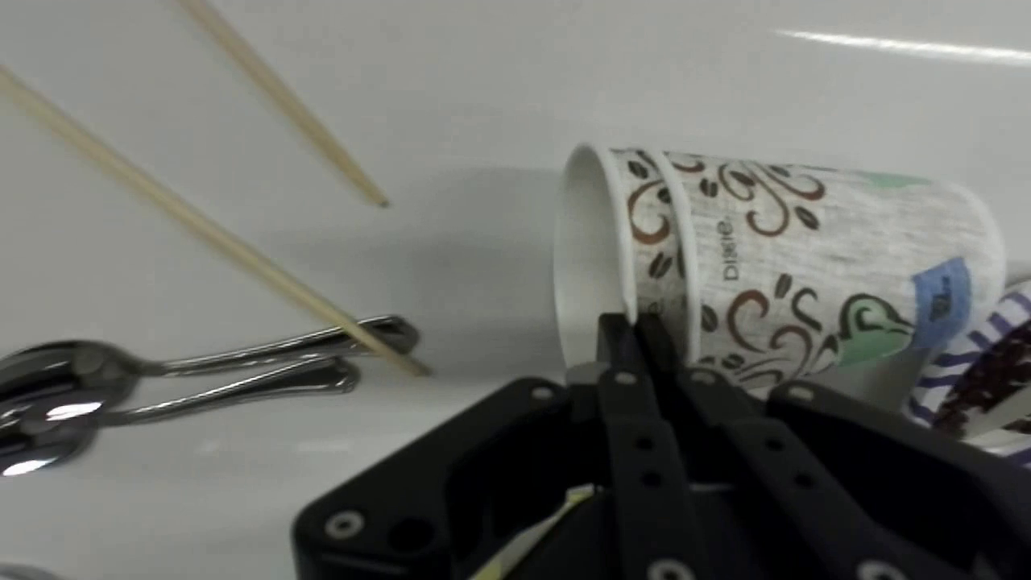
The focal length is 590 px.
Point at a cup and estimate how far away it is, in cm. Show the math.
Pixel: (839, 263)
Edge pixels: (766, 386), (789, 164)
Apparent span = sqrt((789 - 766)^2 + (386 - 164)^2) = 223 px
Physical span: about 6.9 cm
Depth = focal length * physical span / apparent span = 590 * 6.9 / 223 = 18.3 cm
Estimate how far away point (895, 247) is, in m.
0.172
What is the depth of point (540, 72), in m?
0.206
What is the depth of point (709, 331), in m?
0.159
